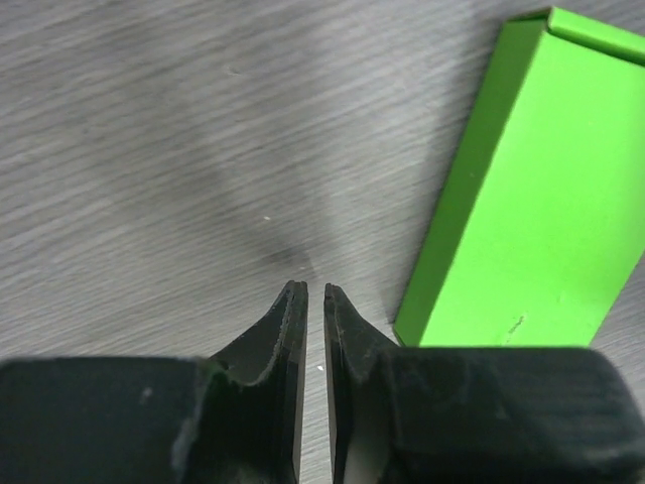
1. Length of the straight line joining the point at x=429, y=158 and the point at x=206, y=257?
[1] 15.2cm [2] 9.3cm
[2] 9.3cm
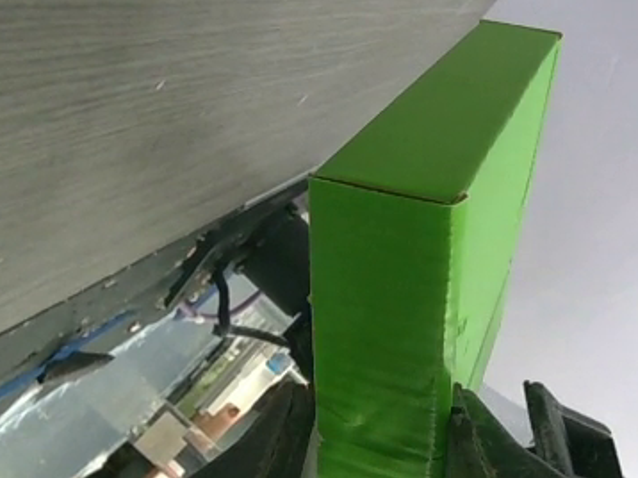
2. Length of the straight line joining the point at x=307, y=9 and the point at x=626, y=416?
[1] 67.1cm [2] 39.4cm
[1] 67.1cm
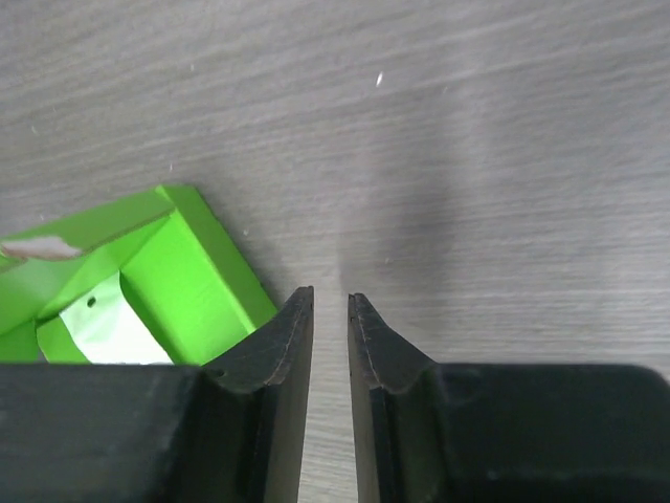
3. Length of the straight line joining the point at x=403, y=288 and the point at x=293, y=193?
[1] 11.5cm [2] 20.5cm [3] 3.6cm [4] 6.4cm
[4] 6.4cm
